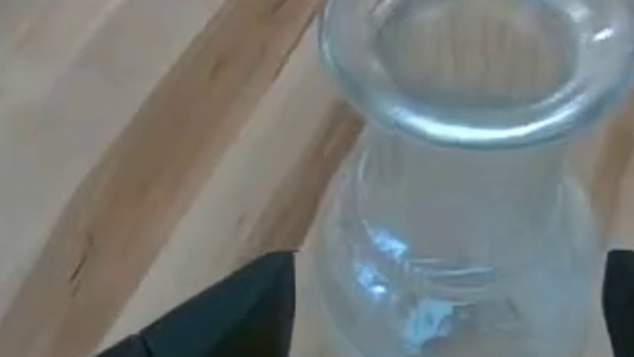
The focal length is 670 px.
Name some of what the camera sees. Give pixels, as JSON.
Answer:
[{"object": "glass", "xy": [470, 183]}]

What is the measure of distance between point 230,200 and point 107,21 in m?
0.116

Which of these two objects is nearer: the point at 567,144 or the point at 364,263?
the point at 364,263

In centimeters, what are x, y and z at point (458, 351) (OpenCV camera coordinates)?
(4.3, 5.2, 19.7)

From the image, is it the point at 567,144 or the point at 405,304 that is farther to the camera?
the point at 567,144

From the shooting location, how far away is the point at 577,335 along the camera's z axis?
0.203 m

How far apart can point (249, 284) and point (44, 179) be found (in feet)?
0.636

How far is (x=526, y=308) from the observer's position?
0.198m

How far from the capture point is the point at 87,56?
297 mm

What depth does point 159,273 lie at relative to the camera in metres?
0.234

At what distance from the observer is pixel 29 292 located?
235 millimetres

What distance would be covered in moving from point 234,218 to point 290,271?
14.0 centimetres

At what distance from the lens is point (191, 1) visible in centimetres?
31.0

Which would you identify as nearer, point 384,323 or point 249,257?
point 384,323

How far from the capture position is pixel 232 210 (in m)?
0.245

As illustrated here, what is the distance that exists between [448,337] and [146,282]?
0.339 ft

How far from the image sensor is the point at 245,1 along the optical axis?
12.08 inches

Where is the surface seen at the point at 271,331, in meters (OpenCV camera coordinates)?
(-0.006, 0.021, 0.092)
